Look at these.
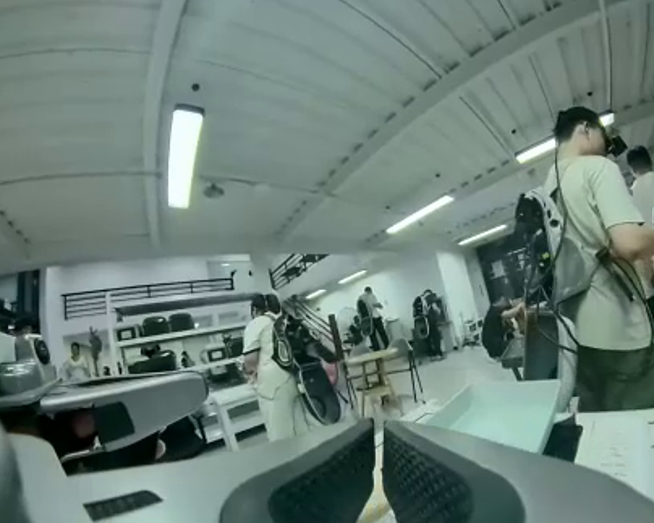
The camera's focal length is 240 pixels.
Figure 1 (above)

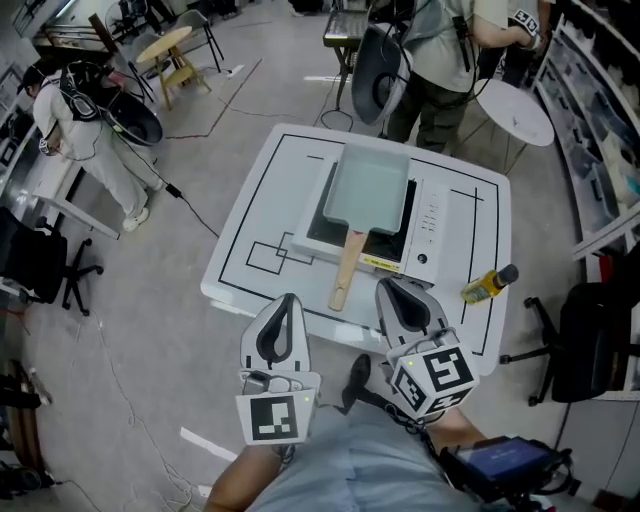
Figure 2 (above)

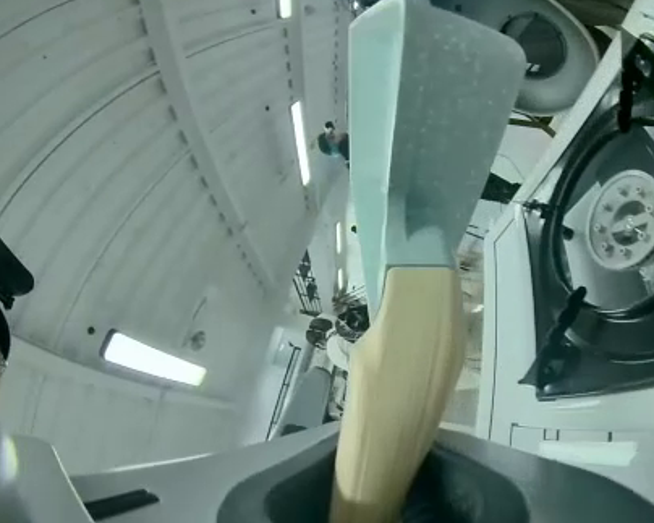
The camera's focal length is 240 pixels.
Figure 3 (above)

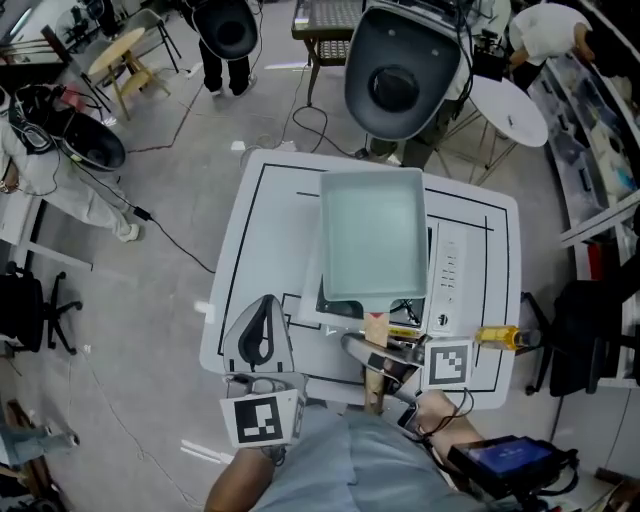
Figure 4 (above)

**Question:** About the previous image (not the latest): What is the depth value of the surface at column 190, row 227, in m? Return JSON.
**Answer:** {"result_m": 2.55}

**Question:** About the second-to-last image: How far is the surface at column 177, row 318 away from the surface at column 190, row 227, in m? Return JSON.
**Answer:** {"result_m": 0.98}

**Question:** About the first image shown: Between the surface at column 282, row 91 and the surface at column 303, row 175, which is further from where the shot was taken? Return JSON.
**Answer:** {"result": "surface at column 303, row 175"}

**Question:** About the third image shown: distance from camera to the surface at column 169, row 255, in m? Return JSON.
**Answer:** {"result_m": 2.34}

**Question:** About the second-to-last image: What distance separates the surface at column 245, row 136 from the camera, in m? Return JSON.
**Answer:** {"result_m": 3.06}

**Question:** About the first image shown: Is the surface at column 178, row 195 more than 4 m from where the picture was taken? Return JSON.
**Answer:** {"result": false}

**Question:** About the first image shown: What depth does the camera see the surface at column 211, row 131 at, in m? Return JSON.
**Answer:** {"result_m": 2.23}

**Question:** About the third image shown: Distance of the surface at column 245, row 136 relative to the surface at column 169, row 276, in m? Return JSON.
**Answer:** {"result_m": 1.92}

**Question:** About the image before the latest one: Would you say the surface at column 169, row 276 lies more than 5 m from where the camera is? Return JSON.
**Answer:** {"result": false}

